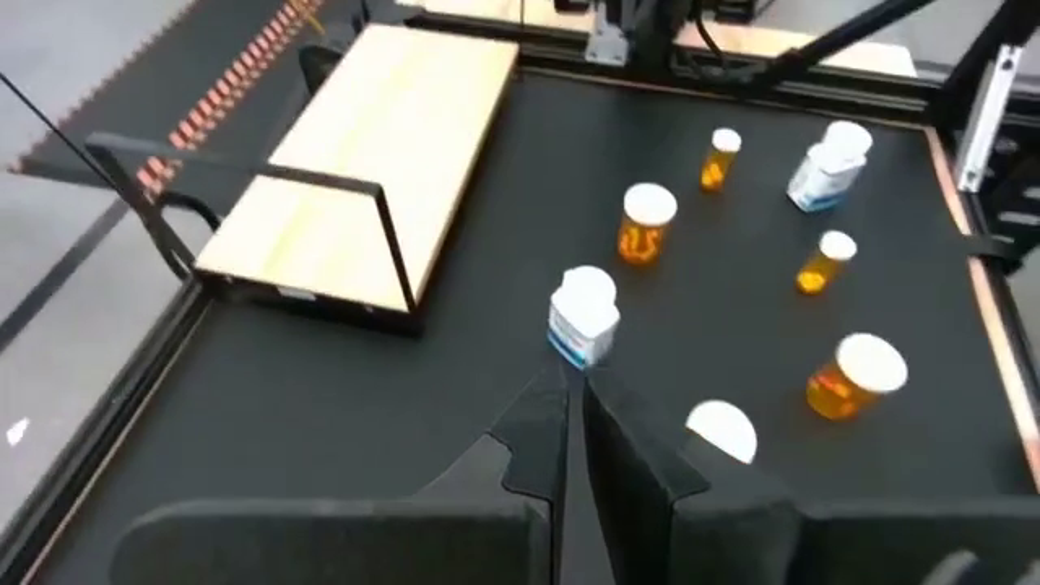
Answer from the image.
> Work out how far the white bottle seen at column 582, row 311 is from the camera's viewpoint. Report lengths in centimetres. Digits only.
38.8
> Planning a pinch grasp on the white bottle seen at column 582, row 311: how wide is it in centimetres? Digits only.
5.4
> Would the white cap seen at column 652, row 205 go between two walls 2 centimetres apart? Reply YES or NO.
NO
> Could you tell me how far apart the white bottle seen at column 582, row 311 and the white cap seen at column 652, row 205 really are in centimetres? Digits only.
14.0
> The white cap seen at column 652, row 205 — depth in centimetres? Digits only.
46.7
